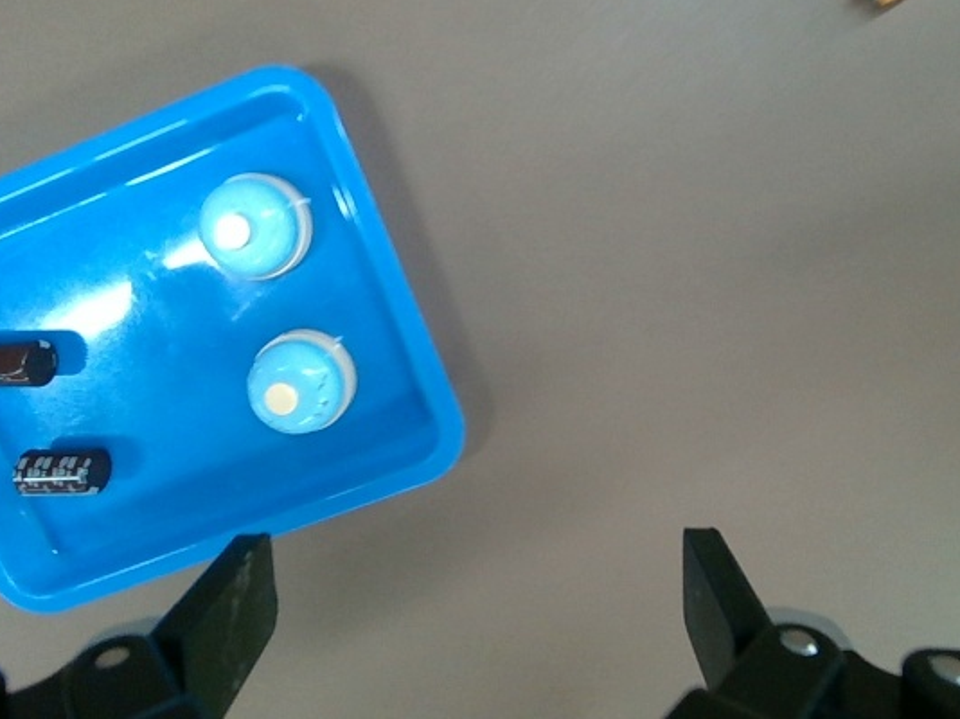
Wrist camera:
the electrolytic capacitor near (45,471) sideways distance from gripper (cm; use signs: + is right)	-28
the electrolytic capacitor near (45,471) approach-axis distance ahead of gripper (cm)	26
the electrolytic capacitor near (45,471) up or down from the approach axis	down
